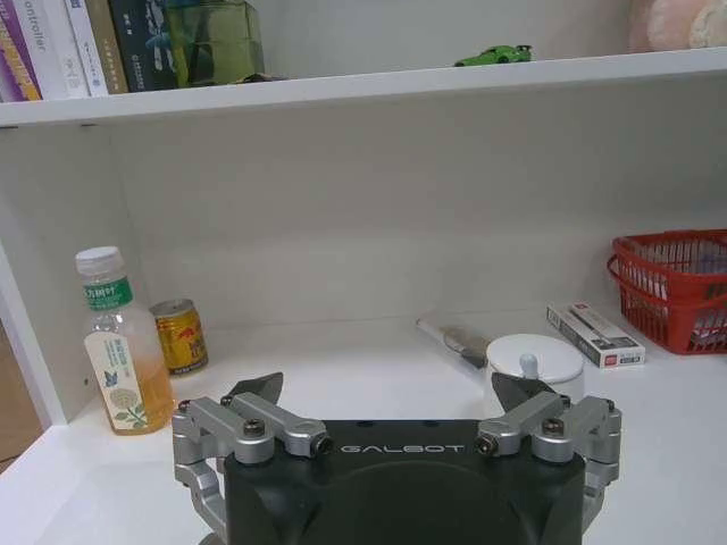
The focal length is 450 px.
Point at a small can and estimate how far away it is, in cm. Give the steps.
Location: (180, 336)
Edges: (171, 301), (192, 370)
Size in pixels = √((192 - 171)² + (370 - 301)²) = 72 px
True size ≈ 9.6 cm
Depth = focal length × true size / size in pixels = 450 × 9.6 / 72 = 60.0 cm
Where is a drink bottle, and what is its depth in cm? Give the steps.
Location: (120, 341)
Edges: (95, 248), (147, 432)
Size in pixels = √((147 - 95)² + (432 - 248)²) = 191 px
True size ≈ 20.6 cm
Depth = focal length × true size / size in pixels = 450 × 20.6 / 191 = 48.5 cm
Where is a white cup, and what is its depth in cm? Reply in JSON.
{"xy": [532, 365], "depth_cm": 36.1}
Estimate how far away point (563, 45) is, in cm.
59.1
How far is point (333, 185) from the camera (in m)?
0.66
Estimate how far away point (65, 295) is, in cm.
52.7
